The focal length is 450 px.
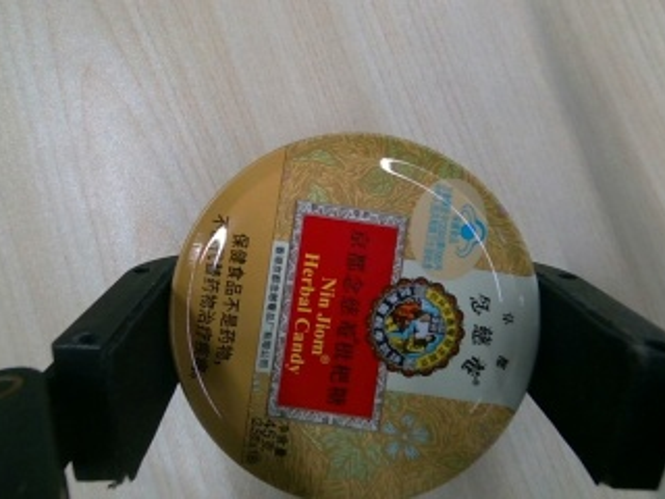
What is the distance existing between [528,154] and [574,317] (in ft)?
0.203

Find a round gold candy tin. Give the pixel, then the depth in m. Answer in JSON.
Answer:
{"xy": [358, 312], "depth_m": 0.073}

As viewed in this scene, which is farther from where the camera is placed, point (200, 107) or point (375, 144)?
point (200, 107)

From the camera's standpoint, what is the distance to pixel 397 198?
2.90 inches

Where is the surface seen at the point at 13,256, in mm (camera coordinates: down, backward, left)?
(2, -115, 86)

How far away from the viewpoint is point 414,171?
0.074m

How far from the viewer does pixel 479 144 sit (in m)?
0.124

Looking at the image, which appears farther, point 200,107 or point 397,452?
point 200,107

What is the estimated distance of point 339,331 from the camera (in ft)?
0.238

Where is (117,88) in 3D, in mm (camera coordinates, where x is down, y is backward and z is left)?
(-44, -119, 59)

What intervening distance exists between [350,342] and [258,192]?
1.11 inches

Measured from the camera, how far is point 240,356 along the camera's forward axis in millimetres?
71

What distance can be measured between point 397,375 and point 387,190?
0.030 meters

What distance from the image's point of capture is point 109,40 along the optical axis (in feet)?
0.392

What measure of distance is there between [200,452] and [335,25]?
12.0cm

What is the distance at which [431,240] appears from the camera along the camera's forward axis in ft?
0.243

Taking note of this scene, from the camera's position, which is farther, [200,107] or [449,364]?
[200,107]

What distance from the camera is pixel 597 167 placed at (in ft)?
0.411
